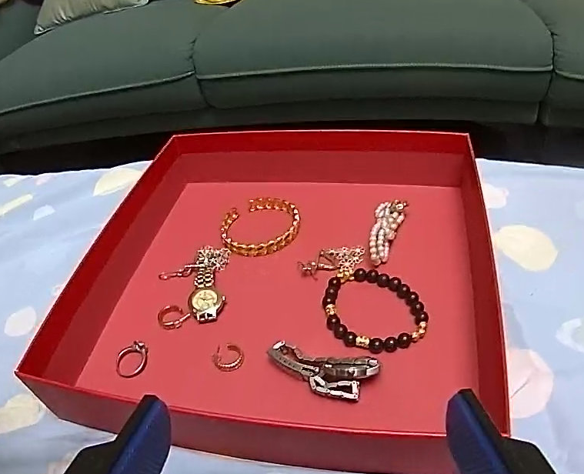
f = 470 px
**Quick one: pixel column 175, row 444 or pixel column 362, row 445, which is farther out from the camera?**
Pixel column 175, row 444.

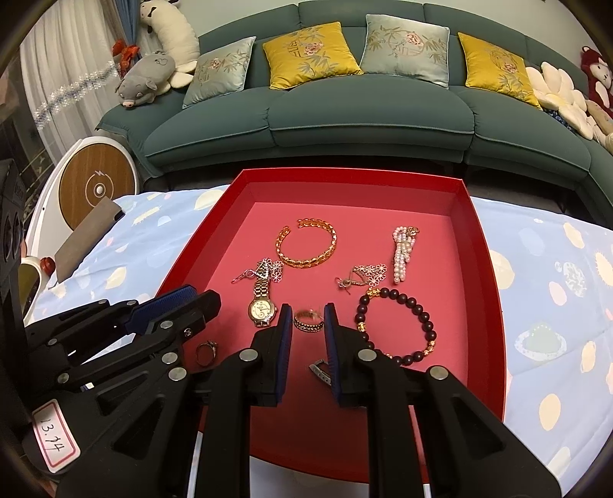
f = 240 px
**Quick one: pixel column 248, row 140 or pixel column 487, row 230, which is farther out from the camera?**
Pixel column 248, row 140.

